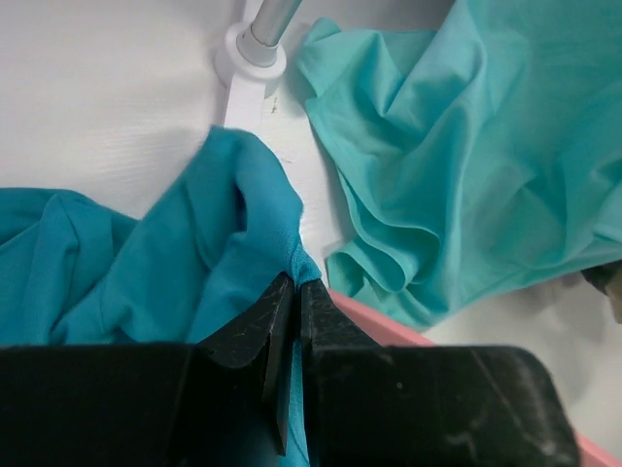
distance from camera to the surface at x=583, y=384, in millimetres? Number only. 430
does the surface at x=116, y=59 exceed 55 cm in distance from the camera no
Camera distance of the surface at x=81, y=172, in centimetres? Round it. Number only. 25
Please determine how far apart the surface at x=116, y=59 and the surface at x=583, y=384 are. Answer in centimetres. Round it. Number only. 57
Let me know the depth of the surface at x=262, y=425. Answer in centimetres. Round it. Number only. 6
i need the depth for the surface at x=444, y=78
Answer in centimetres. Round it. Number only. 31
